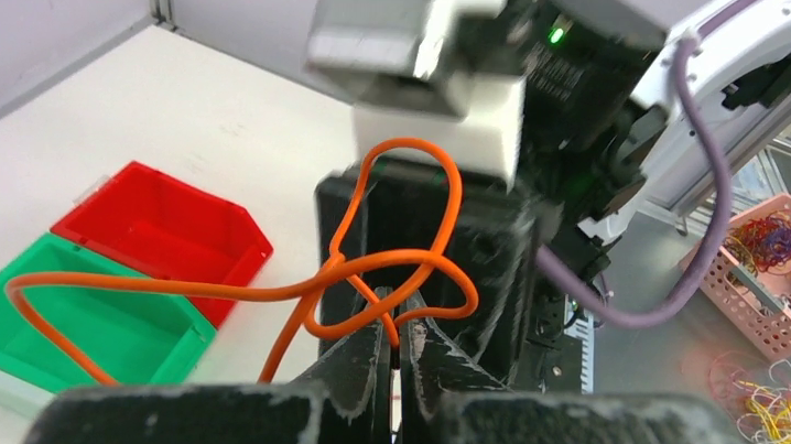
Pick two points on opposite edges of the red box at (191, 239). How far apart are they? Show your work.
Actual size ≈ 18.4 cm
Edge pixels: (90, 196), (259, 268)
Apparent size = √((259 - 90)² + (268 - 196)²) = 184 px
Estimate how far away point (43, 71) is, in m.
0.677
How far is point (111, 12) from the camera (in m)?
0.763
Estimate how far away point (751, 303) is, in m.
0.695
